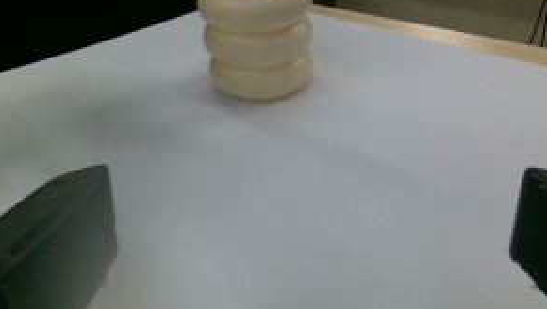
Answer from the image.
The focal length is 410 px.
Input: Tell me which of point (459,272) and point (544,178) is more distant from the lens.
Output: point (459,272)
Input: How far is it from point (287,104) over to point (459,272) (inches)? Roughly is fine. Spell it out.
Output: eight inches
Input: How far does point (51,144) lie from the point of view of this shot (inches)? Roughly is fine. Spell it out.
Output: fourteen inches
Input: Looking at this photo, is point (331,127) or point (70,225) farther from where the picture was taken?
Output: point (331,127)
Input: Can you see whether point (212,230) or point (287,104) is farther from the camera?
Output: point (287,104)
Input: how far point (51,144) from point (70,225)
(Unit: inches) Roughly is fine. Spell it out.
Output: thirteen inches
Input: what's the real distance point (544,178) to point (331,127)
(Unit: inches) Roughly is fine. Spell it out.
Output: ten inches
